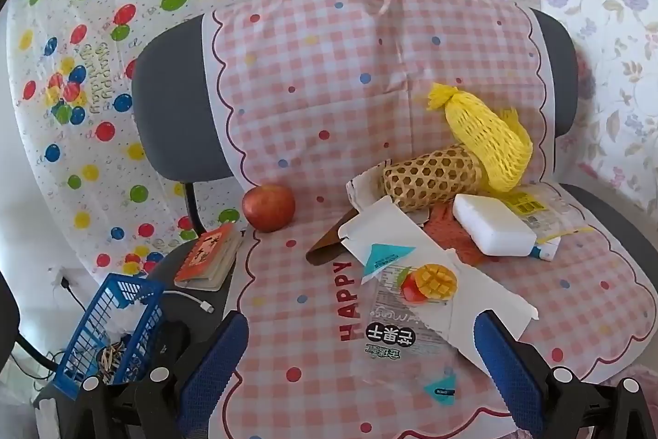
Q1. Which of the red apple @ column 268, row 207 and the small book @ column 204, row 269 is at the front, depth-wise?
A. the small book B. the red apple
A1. A. the small book

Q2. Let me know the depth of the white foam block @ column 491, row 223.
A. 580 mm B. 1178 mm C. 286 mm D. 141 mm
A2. C. 286 mm

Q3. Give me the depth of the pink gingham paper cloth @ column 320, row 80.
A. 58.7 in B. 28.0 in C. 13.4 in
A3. C. 13.4 in

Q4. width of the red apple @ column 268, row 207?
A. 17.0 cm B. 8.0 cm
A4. B. 8.0 cm

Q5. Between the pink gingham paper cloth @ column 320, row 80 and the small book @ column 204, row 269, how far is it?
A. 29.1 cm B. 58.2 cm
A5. A. 29.1 cm

